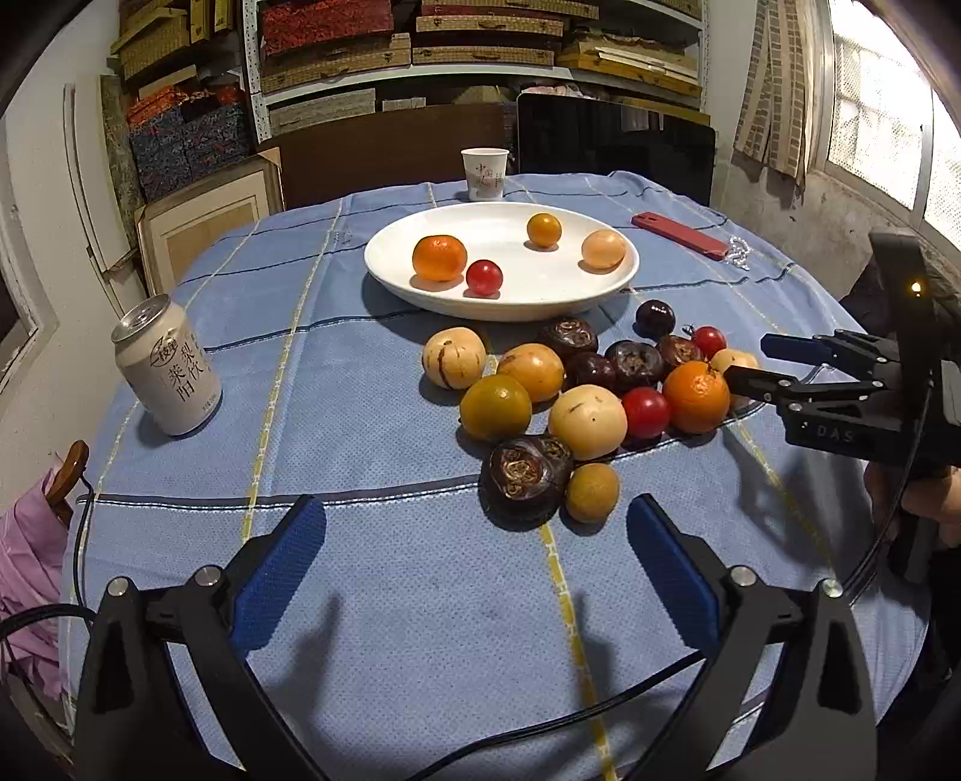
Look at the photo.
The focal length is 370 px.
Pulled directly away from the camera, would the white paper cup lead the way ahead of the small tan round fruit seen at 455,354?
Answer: Yes
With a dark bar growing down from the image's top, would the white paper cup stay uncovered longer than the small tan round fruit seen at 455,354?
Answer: No
